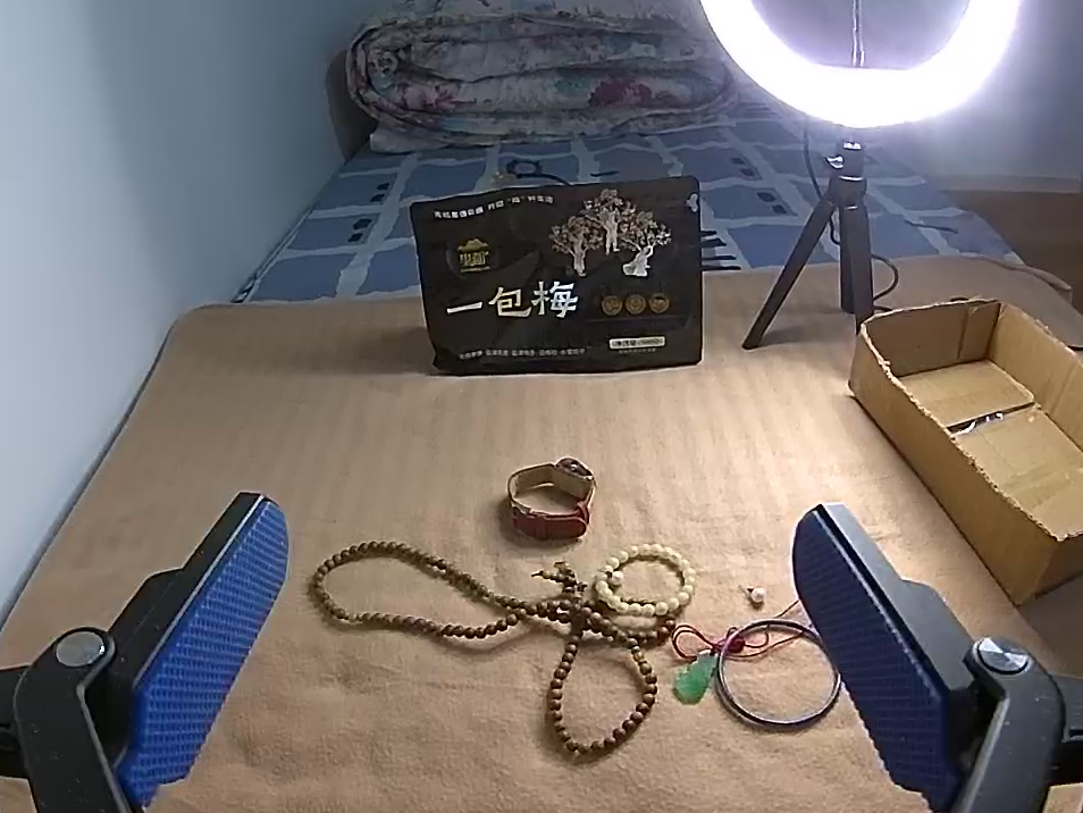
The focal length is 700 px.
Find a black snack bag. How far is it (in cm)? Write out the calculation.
Location: (564, 278)
Opposite edges: (421, 287), (701, 271)
Size in pixels = sqrt((701 - 421)**2 + (287 - 271)**2) = 280 px
Real size ~ 23.7 cm
Depth = focal length * real size / size in pixels = 700 * 23.7 / 280 = 59.2 cm
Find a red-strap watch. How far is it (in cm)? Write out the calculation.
Location: (571, 478)
Opposite edges: (506, 499), (592, 499)
Size in pixels = 592 - 506 = 86 px
Real size ~ 5.9 cm
Depth = focal length * real size / size in pixels = 700 * 5.9 / 86 = 48.0 cm
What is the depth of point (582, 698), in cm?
33.5
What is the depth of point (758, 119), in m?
1.358
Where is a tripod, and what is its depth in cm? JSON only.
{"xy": [842, 195], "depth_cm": 53.2}
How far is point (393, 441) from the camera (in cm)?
54.1
